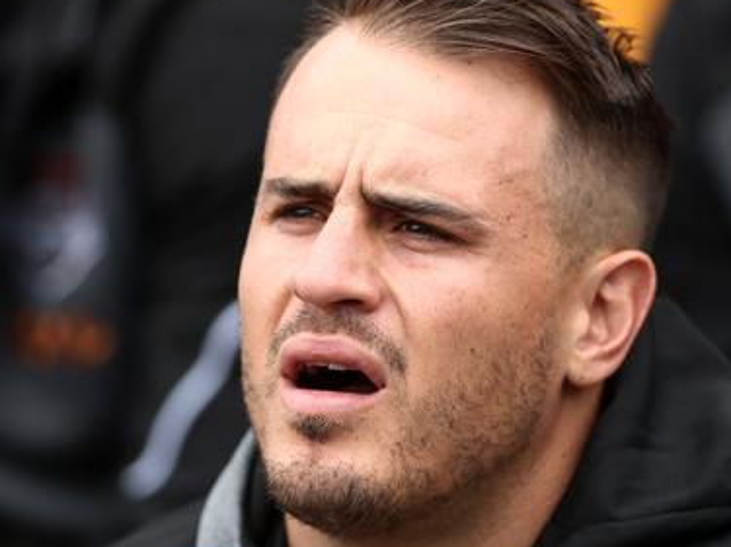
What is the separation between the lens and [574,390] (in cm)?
605

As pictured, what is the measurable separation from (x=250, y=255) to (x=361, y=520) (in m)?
0.44

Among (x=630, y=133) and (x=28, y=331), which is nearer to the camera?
(x=630, y=133)

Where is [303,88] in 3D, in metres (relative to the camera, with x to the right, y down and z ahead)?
(-0.07, -0.22, 6.06)

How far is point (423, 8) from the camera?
19.7 feet

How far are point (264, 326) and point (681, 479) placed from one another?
20.3 inches

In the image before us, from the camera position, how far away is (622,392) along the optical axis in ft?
19.9

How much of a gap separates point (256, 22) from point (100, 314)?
0.57 metres

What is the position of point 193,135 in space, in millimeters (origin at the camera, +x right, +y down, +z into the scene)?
(-291, -235, 8706)

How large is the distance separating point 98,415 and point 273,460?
3.26 metres

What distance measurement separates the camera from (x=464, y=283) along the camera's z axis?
573cm

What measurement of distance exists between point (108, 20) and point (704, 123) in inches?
44.4

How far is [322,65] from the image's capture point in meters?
6.06

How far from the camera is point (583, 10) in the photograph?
19.9 ft

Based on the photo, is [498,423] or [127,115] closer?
[498,423]

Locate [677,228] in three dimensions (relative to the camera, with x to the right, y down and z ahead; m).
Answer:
(0.51, -0.07, 8.43)

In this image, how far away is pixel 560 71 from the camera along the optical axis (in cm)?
589

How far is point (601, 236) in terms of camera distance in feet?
19.7

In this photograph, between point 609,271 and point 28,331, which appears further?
point 28,331

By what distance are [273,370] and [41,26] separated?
341cm

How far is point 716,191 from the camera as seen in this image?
27.6 feet
